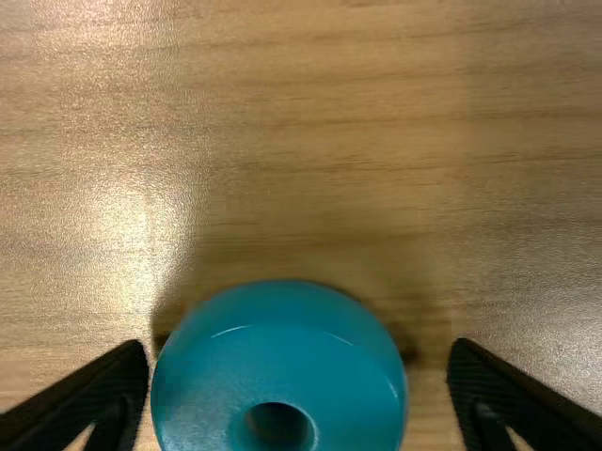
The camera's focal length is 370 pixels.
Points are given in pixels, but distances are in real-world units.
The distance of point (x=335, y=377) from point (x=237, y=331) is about 23 mm.
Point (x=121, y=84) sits 83 mm from the camera.
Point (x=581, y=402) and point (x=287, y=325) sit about 90 mm from each other.
